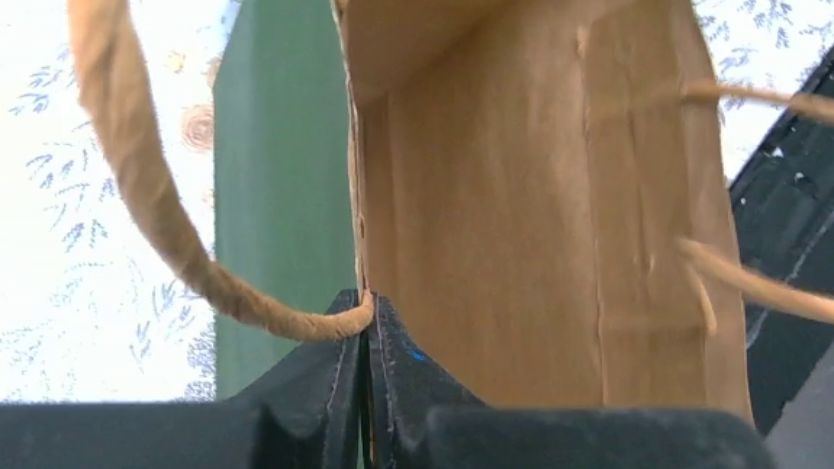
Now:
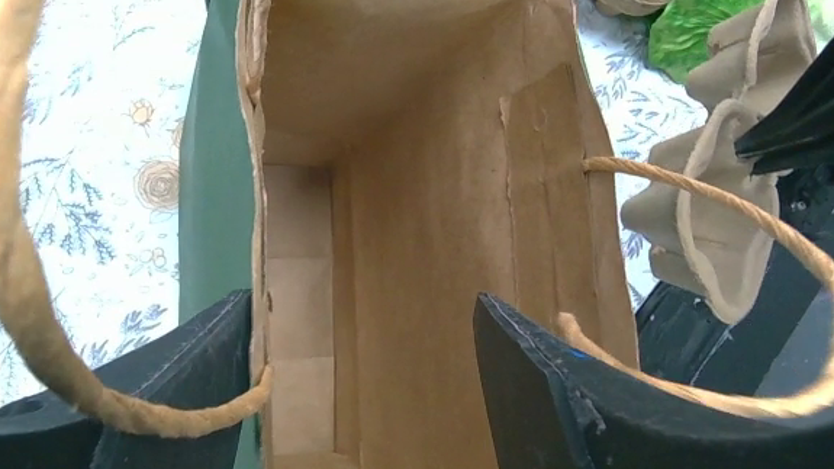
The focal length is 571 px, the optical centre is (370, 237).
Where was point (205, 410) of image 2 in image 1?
on the gripper
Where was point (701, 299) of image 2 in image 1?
[803, 175]
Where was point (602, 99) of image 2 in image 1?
out of view
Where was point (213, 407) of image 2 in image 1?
on the gripper
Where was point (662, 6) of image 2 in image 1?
out of view
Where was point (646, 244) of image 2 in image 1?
[729, 120]
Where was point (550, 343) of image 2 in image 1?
on the gripper
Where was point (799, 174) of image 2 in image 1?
out of view
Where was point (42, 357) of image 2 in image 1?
on the gripper
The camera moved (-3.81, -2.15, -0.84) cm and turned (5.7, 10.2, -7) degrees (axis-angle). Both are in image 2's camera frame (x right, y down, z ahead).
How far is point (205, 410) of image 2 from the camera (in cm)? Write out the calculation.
Match in image 1: it moves with the camera, so can't triangulate
Estimated depth ≈ 10.6 cm
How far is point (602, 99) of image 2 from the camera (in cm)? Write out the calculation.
Match in image 1: out of view, so can't triangulate
Estimated depth ≈ 50.4 cm
